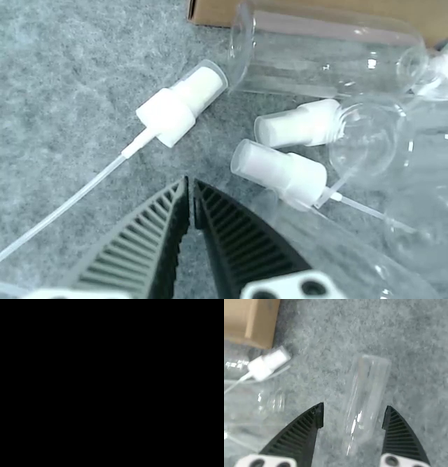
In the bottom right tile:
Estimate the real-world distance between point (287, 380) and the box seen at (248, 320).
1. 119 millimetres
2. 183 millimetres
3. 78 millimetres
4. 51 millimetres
3

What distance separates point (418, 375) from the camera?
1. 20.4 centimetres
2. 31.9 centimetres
1

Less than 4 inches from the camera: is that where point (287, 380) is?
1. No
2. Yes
1

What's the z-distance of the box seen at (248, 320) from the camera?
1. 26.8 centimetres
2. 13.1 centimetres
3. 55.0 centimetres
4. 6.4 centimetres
2

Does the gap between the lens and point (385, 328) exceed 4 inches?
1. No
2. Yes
2

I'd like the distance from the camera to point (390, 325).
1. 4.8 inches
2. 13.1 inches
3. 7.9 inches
3

